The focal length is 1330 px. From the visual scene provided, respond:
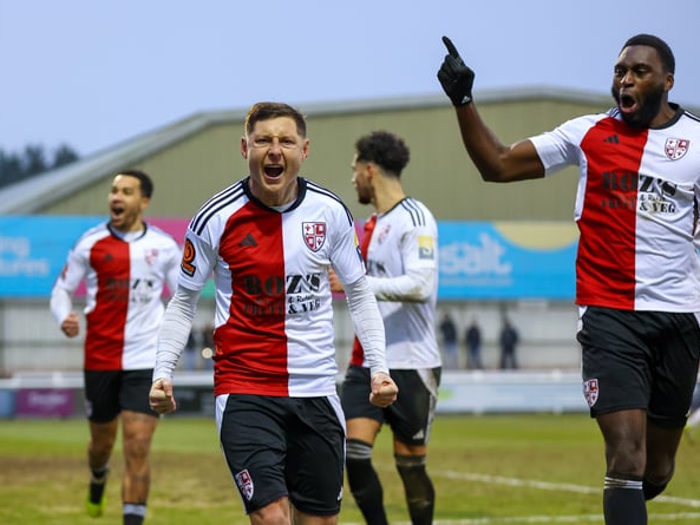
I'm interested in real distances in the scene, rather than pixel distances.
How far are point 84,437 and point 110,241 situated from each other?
1539 cm

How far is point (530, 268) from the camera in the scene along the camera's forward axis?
4110 centimetres

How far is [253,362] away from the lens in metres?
6.37

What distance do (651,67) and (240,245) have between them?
2.32 metres

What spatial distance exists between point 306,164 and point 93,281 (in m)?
35.5

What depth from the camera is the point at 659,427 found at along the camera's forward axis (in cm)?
706

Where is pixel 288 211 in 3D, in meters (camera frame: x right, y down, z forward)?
(-0.30, -0.25, 6.49)

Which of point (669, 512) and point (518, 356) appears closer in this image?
point (669, 512)

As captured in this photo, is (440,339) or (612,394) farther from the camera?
(440,339)

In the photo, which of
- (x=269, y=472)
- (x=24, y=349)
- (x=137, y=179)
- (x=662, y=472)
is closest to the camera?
(x=269, y=472)

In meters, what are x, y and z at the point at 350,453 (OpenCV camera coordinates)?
(0.00, 1.29, 8.97)

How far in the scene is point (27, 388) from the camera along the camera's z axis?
32280 millimetres

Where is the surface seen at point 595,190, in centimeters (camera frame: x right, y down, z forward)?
(126, -37, 688)

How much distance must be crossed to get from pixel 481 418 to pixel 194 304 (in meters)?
26.4

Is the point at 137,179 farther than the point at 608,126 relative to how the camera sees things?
Yes

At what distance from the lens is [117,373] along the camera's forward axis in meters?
11.0

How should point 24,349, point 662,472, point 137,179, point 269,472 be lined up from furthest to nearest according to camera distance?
1. point 24,349
2. point 137,179
3. point 662,472
4. point 269,472

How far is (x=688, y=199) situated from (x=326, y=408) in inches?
85.4

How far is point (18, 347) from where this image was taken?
41998 mm

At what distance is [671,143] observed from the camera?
22.5ft

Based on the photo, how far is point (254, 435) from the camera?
6198 millimetres

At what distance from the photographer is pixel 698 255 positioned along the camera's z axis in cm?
705

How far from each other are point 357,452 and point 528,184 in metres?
40.2
